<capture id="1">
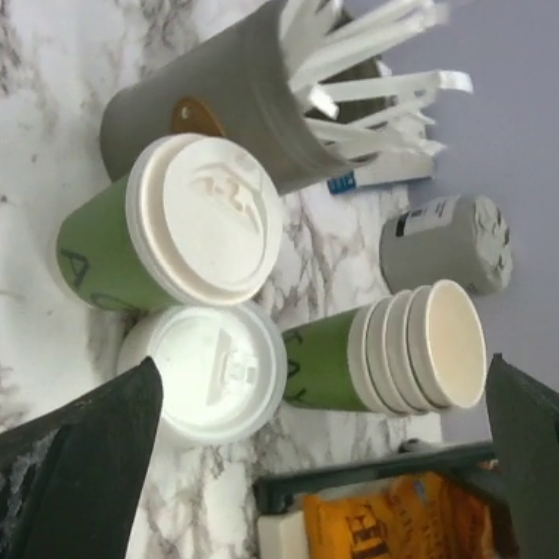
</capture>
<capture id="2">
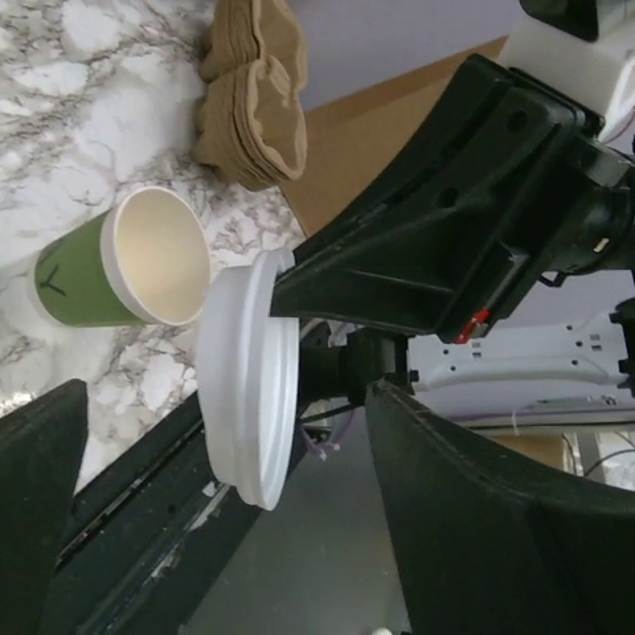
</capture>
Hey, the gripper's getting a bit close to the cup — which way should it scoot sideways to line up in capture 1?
left
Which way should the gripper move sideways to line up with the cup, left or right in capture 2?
left
